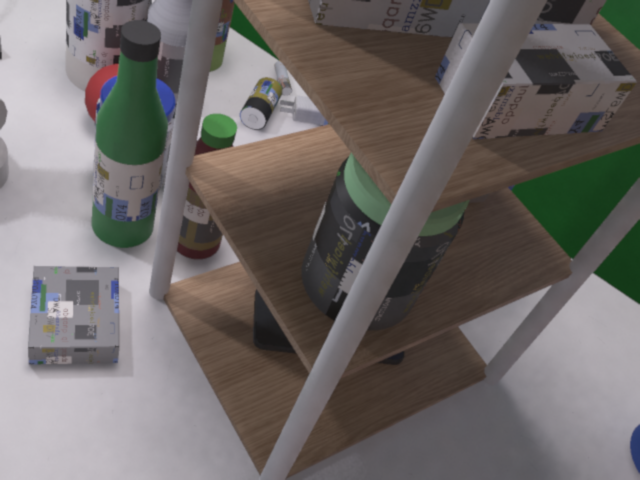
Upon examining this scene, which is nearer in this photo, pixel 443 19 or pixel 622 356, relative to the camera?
pixel 443 19

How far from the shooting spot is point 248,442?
2.117ft

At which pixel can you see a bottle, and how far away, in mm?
(130, 143), 643 mm

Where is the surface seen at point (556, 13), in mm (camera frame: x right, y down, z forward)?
(148, -142, 484)

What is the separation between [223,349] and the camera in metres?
0.696

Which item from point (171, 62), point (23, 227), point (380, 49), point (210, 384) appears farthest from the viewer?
point (171, 62)

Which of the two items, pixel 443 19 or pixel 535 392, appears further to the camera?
pixel 535 392

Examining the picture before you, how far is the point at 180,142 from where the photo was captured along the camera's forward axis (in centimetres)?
57.0

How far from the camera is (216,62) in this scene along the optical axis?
0.941 m

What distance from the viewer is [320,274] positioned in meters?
0.513

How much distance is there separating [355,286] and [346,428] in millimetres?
295

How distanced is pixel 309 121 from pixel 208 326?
12.79 inches

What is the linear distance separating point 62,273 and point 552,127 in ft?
1.451

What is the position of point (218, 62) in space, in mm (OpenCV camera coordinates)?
(-124, -217, 944)

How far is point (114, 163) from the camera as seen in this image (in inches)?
26.06

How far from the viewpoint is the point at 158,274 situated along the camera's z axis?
0.692 meters

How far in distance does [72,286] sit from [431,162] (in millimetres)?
434

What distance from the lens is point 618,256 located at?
1.186m
